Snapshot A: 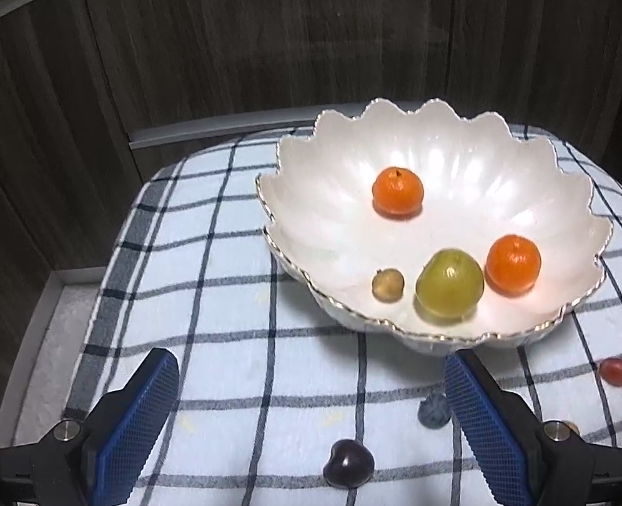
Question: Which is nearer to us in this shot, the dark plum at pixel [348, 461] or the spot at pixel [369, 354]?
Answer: dark plum at pixel [348, 461]

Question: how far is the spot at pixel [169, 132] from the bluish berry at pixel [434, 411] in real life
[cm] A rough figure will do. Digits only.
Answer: 63

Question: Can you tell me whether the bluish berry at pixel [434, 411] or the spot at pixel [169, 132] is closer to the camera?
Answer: bluish berry at pixel [434, 411]

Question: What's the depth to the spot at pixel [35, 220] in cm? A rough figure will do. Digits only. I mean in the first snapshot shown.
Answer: 75

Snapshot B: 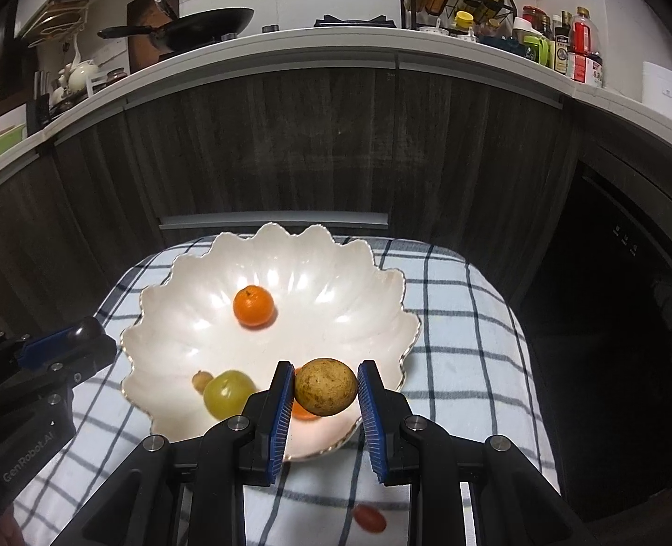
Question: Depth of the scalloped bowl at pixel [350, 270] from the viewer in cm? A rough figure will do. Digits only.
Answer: 33

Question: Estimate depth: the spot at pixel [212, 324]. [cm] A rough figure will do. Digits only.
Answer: 31

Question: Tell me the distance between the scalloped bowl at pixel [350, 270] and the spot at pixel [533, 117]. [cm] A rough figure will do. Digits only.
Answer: 50

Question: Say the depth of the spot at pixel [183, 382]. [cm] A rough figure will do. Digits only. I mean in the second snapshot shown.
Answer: 25

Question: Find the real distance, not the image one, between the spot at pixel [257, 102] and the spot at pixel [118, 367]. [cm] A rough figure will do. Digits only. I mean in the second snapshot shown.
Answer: 50

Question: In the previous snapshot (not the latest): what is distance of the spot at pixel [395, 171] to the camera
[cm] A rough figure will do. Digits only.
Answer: 32

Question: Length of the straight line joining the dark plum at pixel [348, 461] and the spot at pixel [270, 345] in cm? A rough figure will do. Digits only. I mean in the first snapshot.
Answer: 10

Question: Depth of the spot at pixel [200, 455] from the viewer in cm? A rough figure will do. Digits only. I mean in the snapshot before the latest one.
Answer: 21

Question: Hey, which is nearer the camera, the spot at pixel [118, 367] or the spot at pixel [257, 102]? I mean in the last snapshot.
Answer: spot at pixel [118, 367]

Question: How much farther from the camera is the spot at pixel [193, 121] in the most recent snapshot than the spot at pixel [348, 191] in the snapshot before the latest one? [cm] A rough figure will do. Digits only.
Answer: 12

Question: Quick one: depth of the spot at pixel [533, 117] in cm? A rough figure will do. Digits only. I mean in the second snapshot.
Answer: 41

